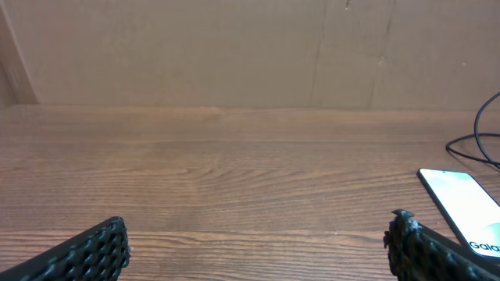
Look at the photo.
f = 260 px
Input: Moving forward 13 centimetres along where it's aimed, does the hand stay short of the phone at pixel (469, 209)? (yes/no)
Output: yes
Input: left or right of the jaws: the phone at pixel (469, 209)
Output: Right, as far as I can tell.
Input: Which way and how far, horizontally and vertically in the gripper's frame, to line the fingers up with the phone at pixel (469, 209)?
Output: Shift 28.5 centimetres to the right and 15.1 centimetres down.
